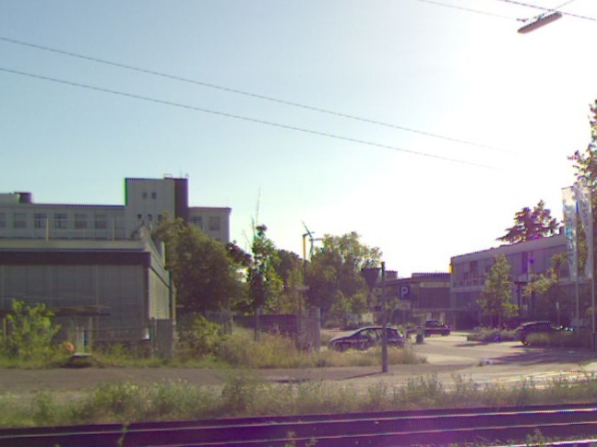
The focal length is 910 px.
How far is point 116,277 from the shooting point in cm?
4688

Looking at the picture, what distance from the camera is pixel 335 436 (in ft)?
34.0

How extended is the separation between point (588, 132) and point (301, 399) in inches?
2211

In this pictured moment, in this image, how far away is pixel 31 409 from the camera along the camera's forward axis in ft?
40.6

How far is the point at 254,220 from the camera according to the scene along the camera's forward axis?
3373cm

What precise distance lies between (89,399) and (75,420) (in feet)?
1.55

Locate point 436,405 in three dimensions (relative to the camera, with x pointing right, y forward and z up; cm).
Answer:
(203, 1327, -258)

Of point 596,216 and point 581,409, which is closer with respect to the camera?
point 581,409

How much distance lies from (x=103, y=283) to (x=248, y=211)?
49.0ft

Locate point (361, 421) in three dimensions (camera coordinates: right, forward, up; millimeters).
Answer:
(820, 12008, -2522)

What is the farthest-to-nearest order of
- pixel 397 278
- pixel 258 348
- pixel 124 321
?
pixel 124 321
pixel 397 278
pixel 258 348

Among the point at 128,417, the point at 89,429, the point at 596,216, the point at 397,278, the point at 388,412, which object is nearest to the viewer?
the point at 89,429

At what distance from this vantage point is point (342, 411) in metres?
12.8

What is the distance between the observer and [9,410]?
40.4ft

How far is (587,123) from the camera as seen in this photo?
65873 millimetres

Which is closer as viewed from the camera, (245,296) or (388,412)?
(388,412)

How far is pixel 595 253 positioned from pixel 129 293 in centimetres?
3156

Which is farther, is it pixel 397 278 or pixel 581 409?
pixel 397 278

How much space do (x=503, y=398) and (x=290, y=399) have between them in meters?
3.30

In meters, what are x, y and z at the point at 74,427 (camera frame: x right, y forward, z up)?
(-2.64, 11.74, -2.40)

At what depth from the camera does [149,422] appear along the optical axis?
12.0 m

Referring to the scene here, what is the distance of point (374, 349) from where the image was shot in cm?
3274

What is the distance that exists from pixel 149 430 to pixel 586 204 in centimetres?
4741
